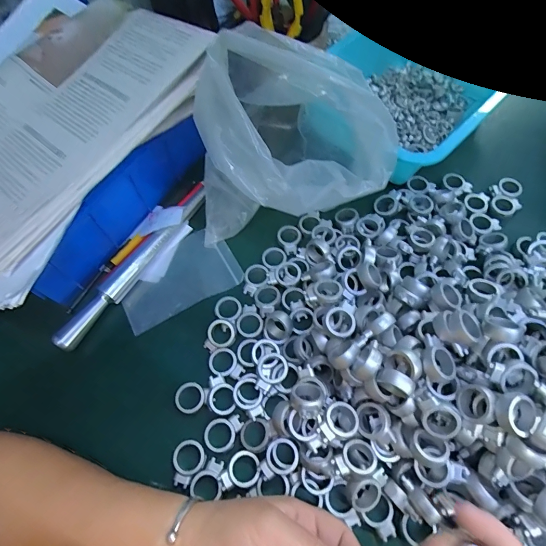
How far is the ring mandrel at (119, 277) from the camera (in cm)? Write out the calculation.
Edges: (203, 187), (60, 348)
Physical span: about 22.5 cm
Span in the image = sqrt((203 - 60)^2 + (348 - 187)^2) = 215 px
Focal length: about 360 px
Depth = focal length * physical span / span in the image = 360 * 22.5 / 215 = 37.7 cm
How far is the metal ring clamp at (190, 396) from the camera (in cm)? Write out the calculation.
Edges: (190, 382), (190, 415)
Physical span: about 2.9 cm
Span in the image = 415 - 382 = 33 px
Depth = focal length * physical span / span in the image = 360 * 2.9 / 33 = 31.6 cm
